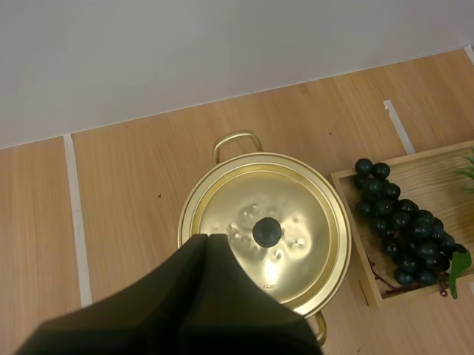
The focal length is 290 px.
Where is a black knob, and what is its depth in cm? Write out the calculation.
Pixel: (267, 229)
Edges: (257, 222), (277, 242)
Apparent size = sqrt((277 - 257)^2 + (242 - 222)^2) = 28 px
Physical size ≈ 2.6 cm
Distance from the camera = focal length * physical size / apparent size = 290 * 2.6 / 28 = 26.9 cm
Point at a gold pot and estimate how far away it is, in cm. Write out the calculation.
Pixel: (298, 262)
Edges: (203, 178), (343, 275)
Apparent size = sqrt((343 - 203)^2 + (275 - 178)^2) = 170 px
Physical size ≈ 16.8 cm
Distance from the camera = focal length * physical size / apparent size = 290 * 16.8 / 170 = 28.7 cm
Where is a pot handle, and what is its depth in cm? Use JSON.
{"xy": [238, 134], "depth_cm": 29.5}
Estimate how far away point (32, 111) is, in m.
0.329
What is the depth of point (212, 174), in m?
0.300
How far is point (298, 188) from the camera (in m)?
0.303
